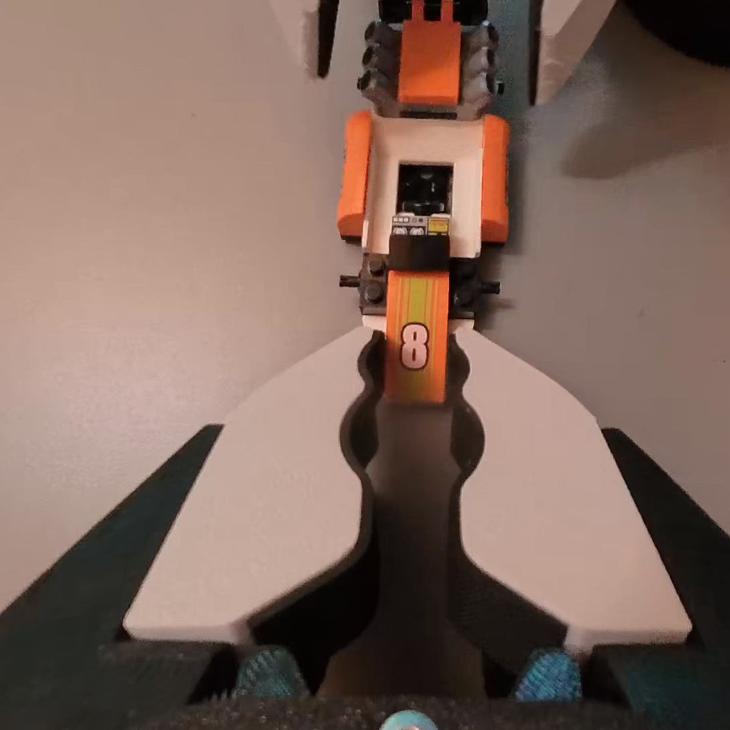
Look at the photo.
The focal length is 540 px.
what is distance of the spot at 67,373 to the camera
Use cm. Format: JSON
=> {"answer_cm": 16.4}
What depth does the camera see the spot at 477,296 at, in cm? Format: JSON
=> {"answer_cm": 14.4}
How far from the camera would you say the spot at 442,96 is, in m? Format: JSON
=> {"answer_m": 0.147}
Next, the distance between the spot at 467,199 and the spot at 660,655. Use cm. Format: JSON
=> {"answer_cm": 12.4}
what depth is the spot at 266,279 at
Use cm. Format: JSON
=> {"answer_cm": 16.5}
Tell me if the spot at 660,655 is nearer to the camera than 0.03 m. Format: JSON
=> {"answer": false}
